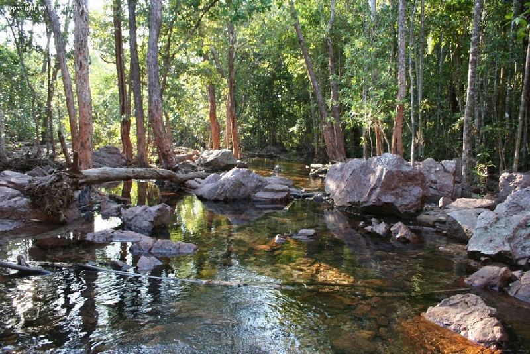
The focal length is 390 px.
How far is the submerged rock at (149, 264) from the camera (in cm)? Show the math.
Opposite edges: (137, 262), (162, 264)
True span ≈ 38.9 cm
Span in the image = √((162 - 137)² + (264 - 262)²) = 25 px
Depth = focal length · true span / span in the image = 390 · 38.9 / 25 = 606.8 cm
